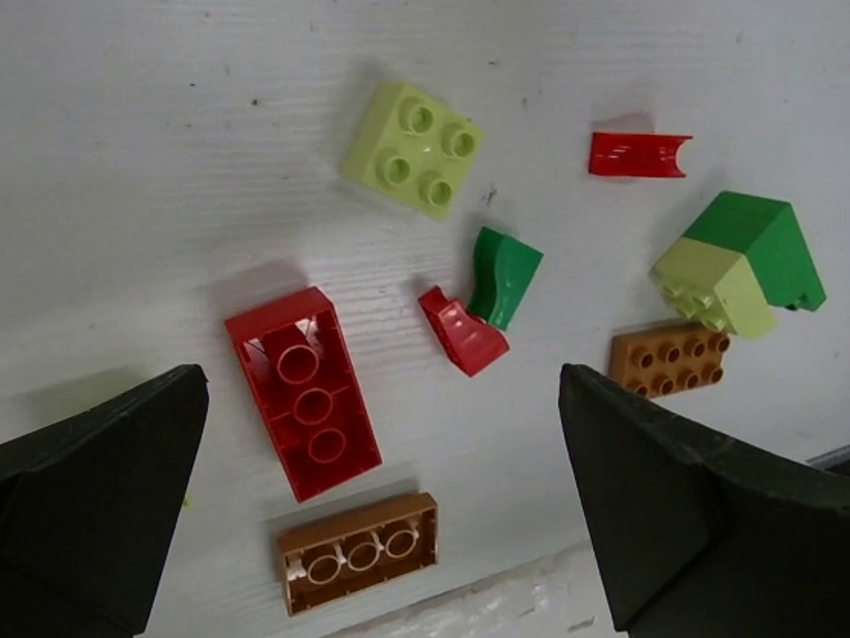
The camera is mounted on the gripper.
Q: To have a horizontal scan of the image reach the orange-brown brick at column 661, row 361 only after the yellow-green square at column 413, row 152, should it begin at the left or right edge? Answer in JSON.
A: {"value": "left"}
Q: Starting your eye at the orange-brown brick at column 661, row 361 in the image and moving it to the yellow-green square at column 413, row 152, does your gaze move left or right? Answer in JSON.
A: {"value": "left"}
